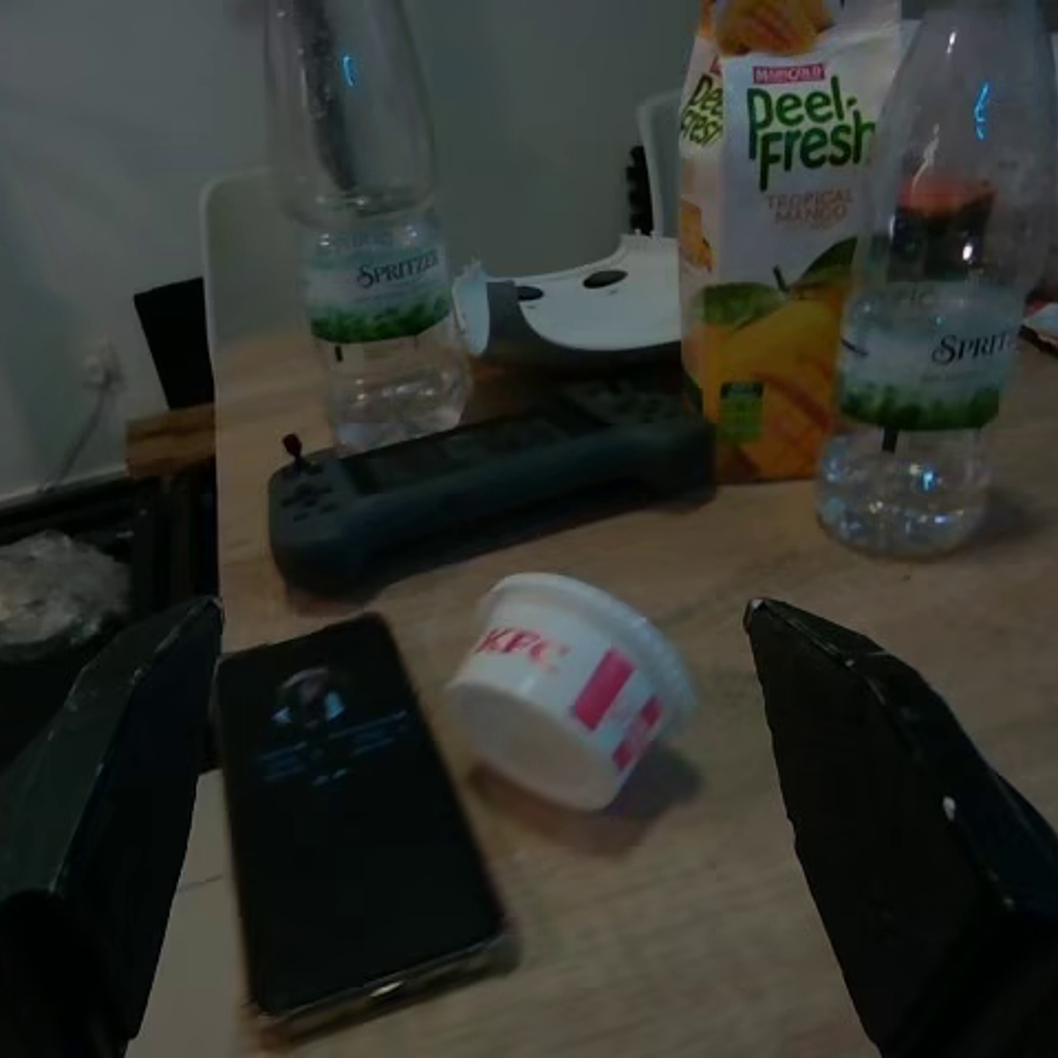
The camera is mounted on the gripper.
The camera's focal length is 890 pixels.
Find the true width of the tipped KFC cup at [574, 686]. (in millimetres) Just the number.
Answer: 60
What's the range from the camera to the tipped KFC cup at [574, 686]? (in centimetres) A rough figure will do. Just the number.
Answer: 24
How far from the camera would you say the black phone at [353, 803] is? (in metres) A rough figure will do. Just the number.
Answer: 0.27
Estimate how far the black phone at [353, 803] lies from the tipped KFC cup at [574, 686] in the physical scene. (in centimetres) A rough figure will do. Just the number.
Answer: 8
